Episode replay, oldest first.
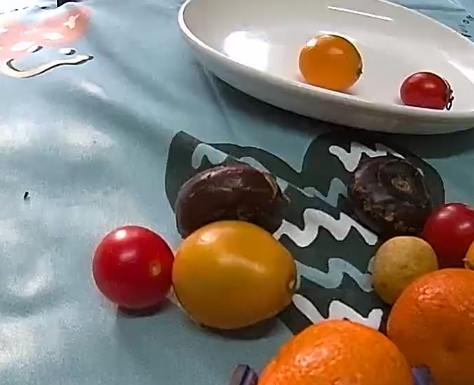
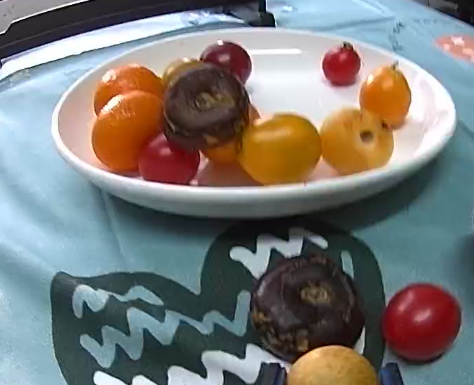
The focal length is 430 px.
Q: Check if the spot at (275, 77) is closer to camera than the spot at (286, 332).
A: No.
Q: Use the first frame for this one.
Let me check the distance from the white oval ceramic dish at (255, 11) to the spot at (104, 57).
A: Approximately 137 millimetres.
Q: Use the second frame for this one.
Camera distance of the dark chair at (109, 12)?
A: Approximately 463 millimetres.
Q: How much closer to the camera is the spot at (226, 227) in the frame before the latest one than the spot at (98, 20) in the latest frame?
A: 324 millimetres.
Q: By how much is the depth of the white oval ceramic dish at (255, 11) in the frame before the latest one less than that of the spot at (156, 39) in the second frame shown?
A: 111 millimetres.
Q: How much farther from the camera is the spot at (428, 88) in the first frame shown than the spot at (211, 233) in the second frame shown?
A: 46 millimetres.
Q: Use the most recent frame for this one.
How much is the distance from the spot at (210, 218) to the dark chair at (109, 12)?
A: Approximately 371 millimetres.
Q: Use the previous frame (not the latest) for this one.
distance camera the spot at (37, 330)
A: Approximately 142 millimetres.
